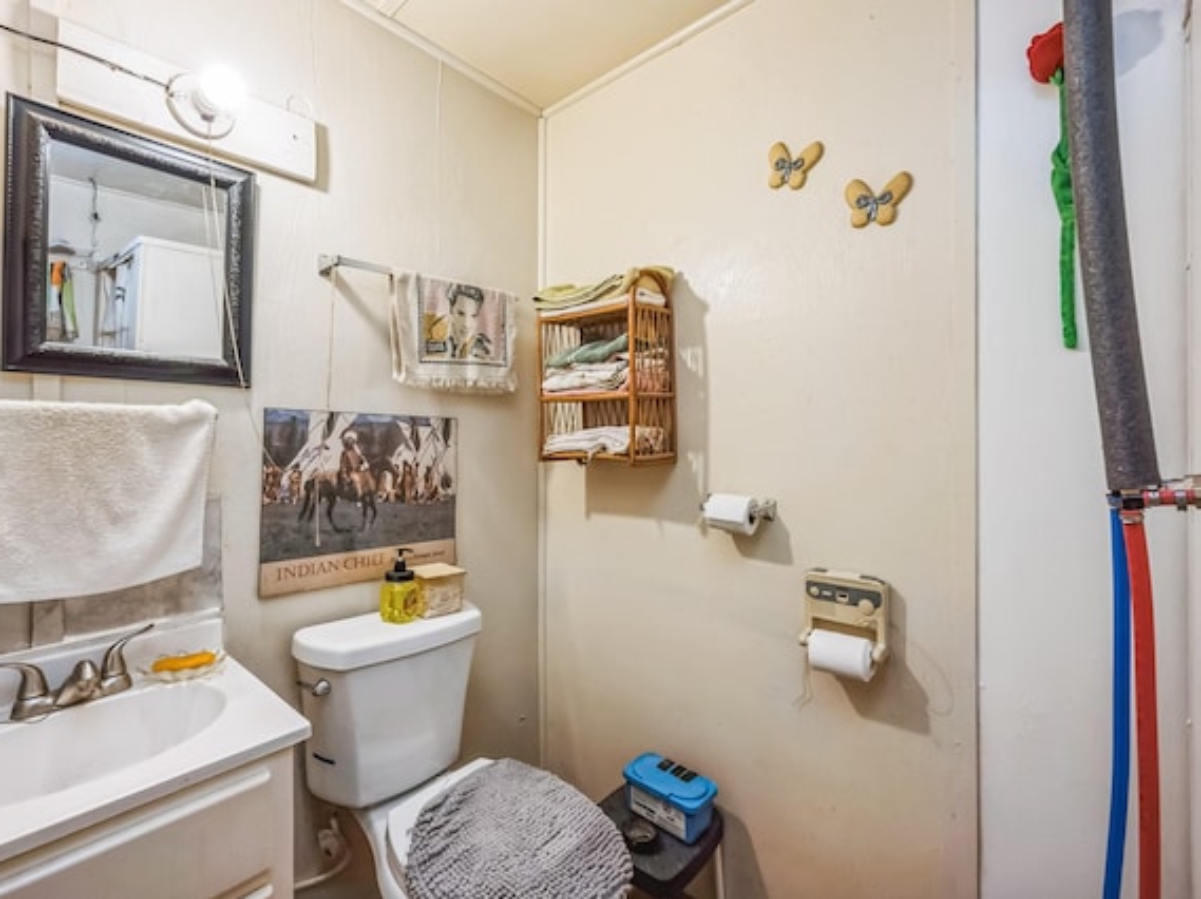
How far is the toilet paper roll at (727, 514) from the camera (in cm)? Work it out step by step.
Endpoints: (701, 514), (758, 514)
Actual size ≈ 12.7 cm
Size in the image = 758 - 701 = 57 px
Focal length ≈ 550 px
Depth = focal length * actual size / size in the image = 550 * 12.7 / 57 = 122.5 cm
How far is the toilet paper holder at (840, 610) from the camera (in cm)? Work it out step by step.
Endpoints: (873, 575), (873, 664)
Actual size ≈ 18.0 cm
Size in the image = 664 - 575 = 89 px
Depth = focal length * actual size / size in the image = 550 * 18.0 / 89 = 111.2 cm
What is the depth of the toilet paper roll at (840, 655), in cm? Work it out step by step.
Endpoints: (806, 646), (874, 663)
Actual size ≈ 13.6 cm
Size in the image = sqrt((874 - 806)^2 + (663 - 646)^2) = 70 px
Depth = focal length * actual size / size in the image = 550 * 13.6 / 70 = 106.9 cm
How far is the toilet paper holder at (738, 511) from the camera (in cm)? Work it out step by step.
Endpoints: (700, 508), (774, 519)
Actual size ≈ 16.8 cm
Size in the image = sqrt((774 - 700)^2 + (519 - 508)^2) = 75 px
Depth = focal length * actual size / size in the image = 550 * 16.8 / 75 = 123.2 cm
